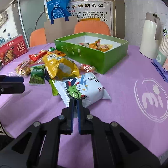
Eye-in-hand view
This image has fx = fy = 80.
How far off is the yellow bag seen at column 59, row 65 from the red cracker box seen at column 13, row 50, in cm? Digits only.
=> 53.1
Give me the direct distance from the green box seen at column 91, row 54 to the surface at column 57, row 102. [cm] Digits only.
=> 15.1
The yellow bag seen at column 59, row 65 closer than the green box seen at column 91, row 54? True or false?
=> true
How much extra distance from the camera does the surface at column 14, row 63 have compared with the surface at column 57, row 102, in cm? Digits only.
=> 17.7
